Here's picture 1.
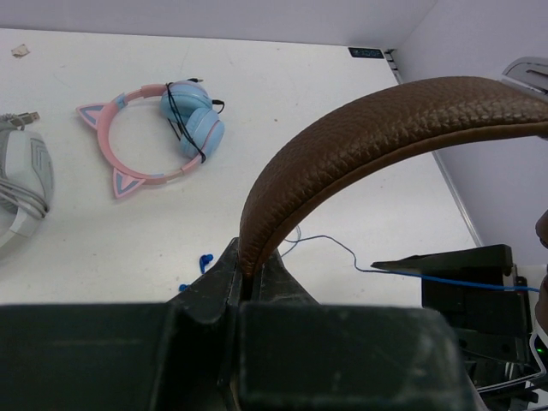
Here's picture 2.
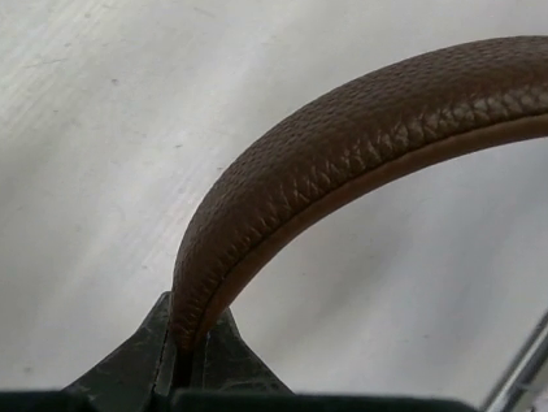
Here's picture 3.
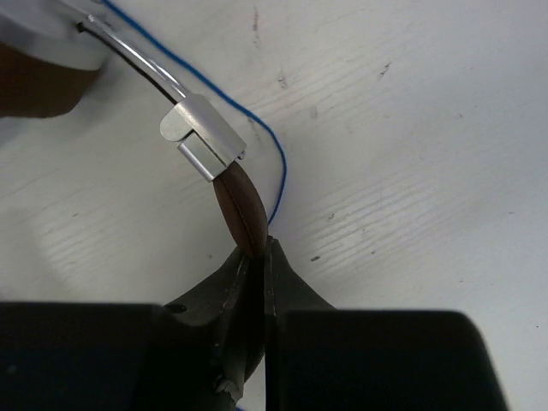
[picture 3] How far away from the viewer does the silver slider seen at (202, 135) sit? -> Roughly 10.7 cm.
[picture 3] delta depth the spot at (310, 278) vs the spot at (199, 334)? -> Roughly 12.6 cm.
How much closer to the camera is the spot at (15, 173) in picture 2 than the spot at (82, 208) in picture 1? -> 31.2 cm.
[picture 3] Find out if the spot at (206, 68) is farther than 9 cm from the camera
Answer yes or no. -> Yes.
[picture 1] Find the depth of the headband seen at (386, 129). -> Roughly 8.0 cm.
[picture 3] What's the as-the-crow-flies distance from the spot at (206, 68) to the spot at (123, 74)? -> Roughly 3.9 cm.
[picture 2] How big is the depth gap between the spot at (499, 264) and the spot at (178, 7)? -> Roughly 9.8 cm.
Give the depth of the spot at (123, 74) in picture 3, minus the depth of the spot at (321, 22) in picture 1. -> -62.5 cm.
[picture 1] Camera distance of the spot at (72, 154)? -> Roughly 54.0 cm.
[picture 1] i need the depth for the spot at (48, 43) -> Roughly 59.9 cm.
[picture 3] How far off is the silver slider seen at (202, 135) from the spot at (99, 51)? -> Roughly 6.4 cm.
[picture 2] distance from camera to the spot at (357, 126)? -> Roughly 8.7 cm.
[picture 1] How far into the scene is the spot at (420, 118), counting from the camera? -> Roughly 7.8 cm.
